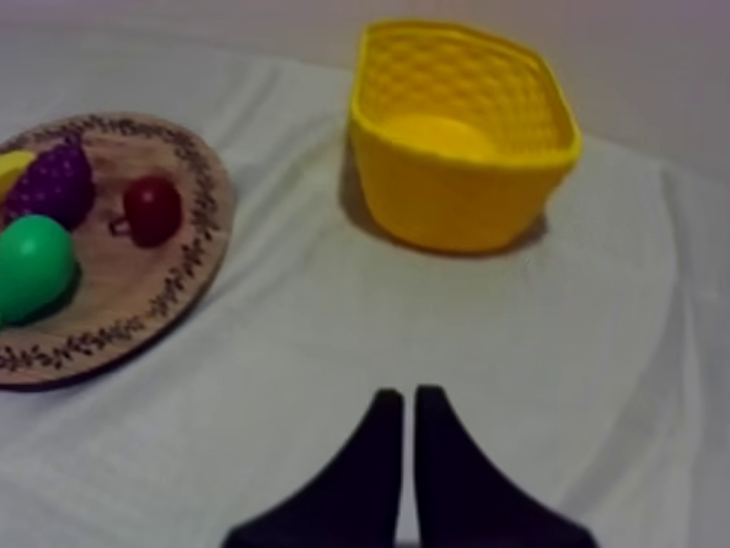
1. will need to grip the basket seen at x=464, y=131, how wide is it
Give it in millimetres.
160 mm
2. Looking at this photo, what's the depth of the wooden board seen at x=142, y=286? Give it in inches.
14.4 in
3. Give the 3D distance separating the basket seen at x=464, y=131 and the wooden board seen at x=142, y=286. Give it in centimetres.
35.3 cm
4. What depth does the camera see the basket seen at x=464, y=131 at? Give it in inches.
22.6 in
